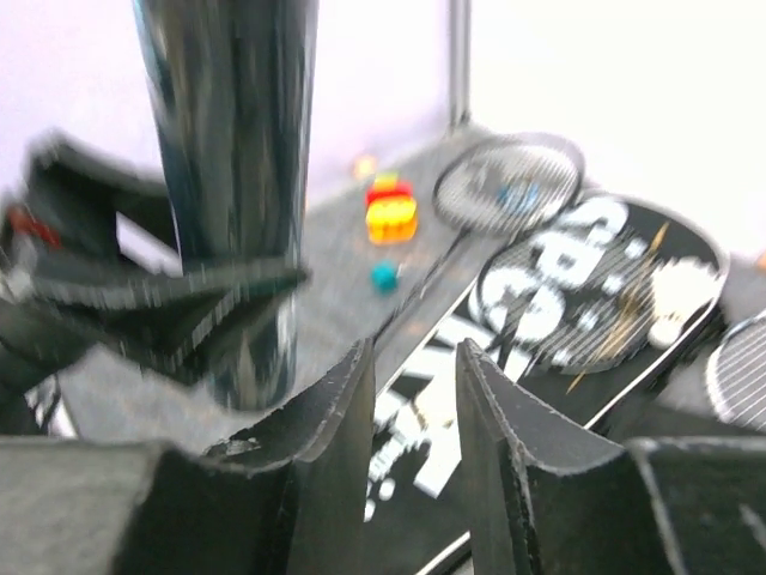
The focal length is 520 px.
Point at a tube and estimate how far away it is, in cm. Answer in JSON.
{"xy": [226, 48], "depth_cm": 17.7}
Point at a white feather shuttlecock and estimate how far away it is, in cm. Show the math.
Position in the image: (685, 278)
Edge pixels: (651, 278), (692, 314)
Span in pixels = √((692 − 651)² + (314 − 278)²) = 55 px
Real span ≈ 5.4 cm
Depth = focal length × real span / span in pixels = 520 × 5.4 / 55 = 51.1 cm
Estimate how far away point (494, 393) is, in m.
0.100
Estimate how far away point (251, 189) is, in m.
0.222
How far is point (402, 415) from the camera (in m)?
0.494
